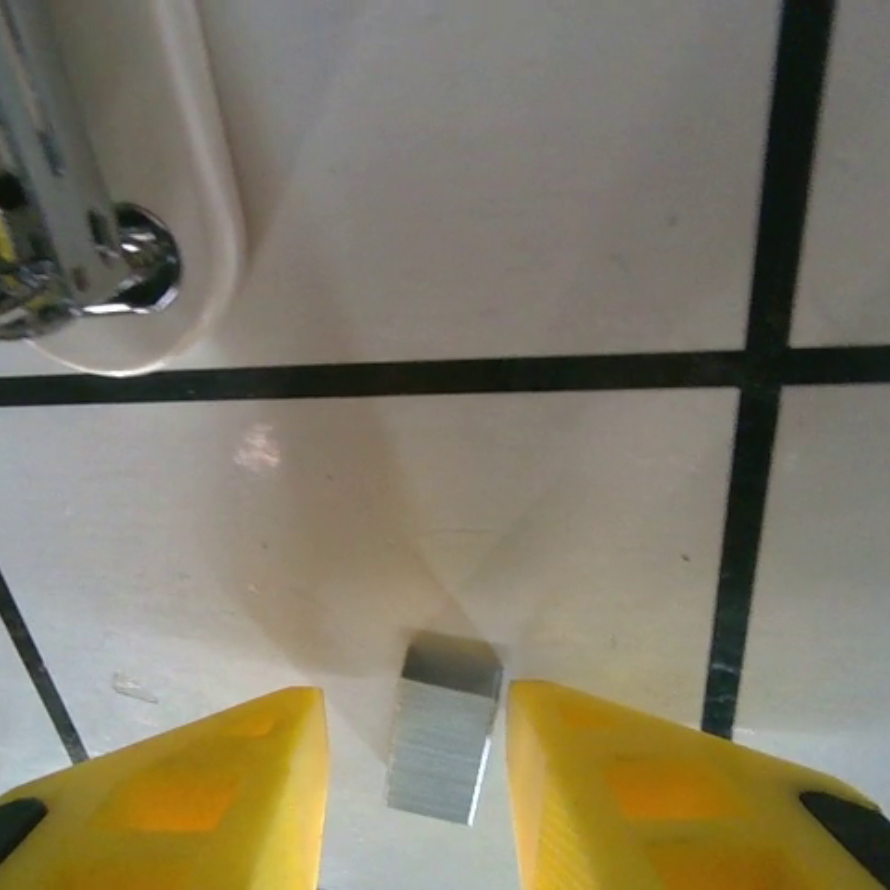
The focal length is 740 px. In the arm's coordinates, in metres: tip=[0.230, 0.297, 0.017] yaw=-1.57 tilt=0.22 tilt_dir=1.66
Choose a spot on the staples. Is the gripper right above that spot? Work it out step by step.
Staples: at (445, 727)
Going straight down, the gripper lands at: (417, 711)
Offset right in the image: about 0.004 m
Offset up in the image: about -0.003 m
Image right, in the arm's axes = (cos(yaw), sin(yaw)) = (cos(-1.57), sin(-1.57)) = (0.001, -1.000)
Image up, in the arm's axes = (-sin(yaw), cos(yaw)) = (1.000, 0.001)
Move = offset right * image right + offset up * image up = 0.004 * (0.001, -1.000) + (-0.003) * (1.000, 0.001) = (-0.003, -0.004) m
Goal = tip + move = (0.230, 0.297) + (-0.003, -0.004) = (0.227, 0.293) m
Length of the move = sqrt((-0.003)^2 + (-0.004)^2) = 0.005 m
Lined up (within 0.02 m)? 0.005 < 0.02, so yes
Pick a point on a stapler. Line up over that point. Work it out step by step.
Stapler: at (84, 186)
Going straight down, the gripper lands at: (417, 711)
Offset right in the image: about -0.024 m
Offset up in the image: about 0.066 m
Image right, in the arm's axes = (cos(yaw), sin(yaw)) = (cos(-1.57), sin(-1.57)) = (0.001, -1.000)
Image up, in the arm's axes = (-sin(yaw), cos(yaw)) = (1.000, 0.001)
Move = offset right * image right + offset up * image up = -0.024 * (0.001, -1.000) + 0.066 * (1.000, 0.001) = (0.066, 0.024) m
Goal = tip + move = (0.230, 0.297) + (0.066, 0.024) = (0.296, 0.321) m
Length of the move = sqrt(0.066^2 + 0.024^2) = 0.070 m
Lined up before moving (within 0.02 m)? 0.070 >= 0.02, so no
